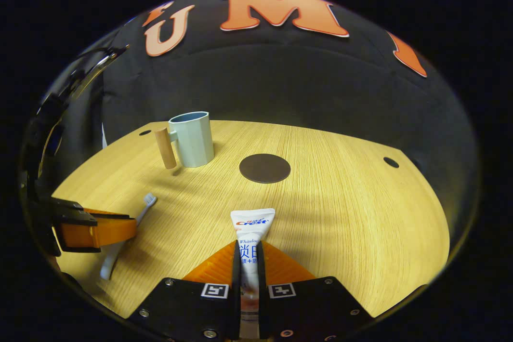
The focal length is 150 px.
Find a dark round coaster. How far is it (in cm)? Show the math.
Position in the image: (265, 168)
Opposite edges: (239, 168), (290, 168)
Apparent span = 290 - 239 = 51 px
Physical span: about 9.0 cm
Distance from the camera = focal length * physical span / apparent span = 150 * 9.0 / 51 = 26.5 cm
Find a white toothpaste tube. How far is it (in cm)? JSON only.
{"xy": [251, 226], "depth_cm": 15.4}
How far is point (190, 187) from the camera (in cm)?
23.4
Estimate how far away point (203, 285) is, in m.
0.064
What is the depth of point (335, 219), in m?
0.172
